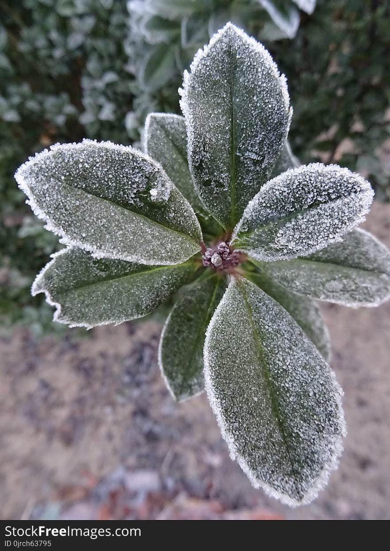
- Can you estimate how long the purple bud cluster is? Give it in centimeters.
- 1.0cm.
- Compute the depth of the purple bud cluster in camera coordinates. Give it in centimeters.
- 14.6cm.
